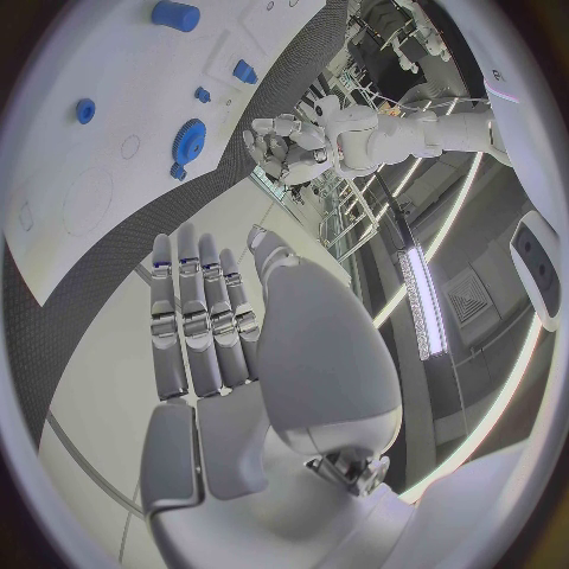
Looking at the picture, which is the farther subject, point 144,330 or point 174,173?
point 144,330

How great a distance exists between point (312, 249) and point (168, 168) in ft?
3.970

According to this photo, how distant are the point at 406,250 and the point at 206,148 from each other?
729mm

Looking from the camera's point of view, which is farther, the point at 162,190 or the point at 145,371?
the point at 145,371

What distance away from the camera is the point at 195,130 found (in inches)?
6.55

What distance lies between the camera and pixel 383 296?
212.2 centimetres

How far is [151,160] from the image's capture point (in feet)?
0.460

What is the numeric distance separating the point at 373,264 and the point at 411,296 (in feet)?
7.431

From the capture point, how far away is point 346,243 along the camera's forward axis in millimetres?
2801

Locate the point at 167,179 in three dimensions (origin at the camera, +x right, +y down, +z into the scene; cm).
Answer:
(-17.7, -13.2, 19.7)

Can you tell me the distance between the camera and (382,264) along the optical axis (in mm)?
2307

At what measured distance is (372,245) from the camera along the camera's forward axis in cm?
256.8

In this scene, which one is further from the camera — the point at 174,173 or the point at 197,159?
the point at 197,159

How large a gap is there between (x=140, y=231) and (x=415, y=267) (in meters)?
0.828

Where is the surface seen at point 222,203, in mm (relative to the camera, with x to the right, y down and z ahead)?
(-406, -455, 1040)

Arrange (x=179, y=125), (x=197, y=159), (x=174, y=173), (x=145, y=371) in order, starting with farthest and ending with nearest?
(x=145, y=371) → (x=197, y=159) → (x=174, y=173) → (x=179, y=125)

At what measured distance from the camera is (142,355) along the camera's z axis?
2.265ft

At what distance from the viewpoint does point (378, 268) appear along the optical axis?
7.681 ft

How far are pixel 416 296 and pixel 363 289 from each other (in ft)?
7.042

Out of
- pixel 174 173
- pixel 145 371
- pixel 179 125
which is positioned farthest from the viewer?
pixel 145 371

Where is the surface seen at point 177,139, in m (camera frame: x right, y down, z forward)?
(-0.138, -0.156, 0.156)

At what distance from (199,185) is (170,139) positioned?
18.2cm

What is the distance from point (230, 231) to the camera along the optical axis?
41.43 inches
